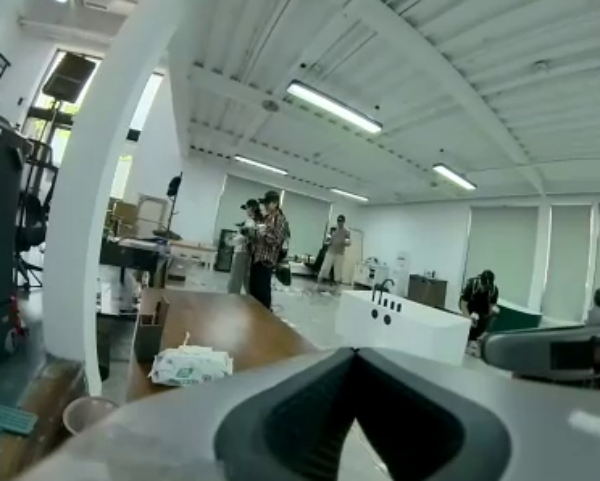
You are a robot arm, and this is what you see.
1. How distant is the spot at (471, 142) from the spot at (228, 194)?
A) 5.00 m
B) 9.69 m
A
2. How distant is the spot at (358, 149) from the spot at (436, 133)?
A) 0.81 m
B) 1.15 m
B
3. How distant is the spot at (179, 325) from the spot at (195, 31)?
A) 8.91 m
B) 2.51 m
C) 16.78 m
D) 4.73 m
B
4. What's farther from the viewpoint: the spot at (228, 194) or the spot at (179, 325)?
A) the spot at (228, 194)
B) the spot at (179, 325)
A
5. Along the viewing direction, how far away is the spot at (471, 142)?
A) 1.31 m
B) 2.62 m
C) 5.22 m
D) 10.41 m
B
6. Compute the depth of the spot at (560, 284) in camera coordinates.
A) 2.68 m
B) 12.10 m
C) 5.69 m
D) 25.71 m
A
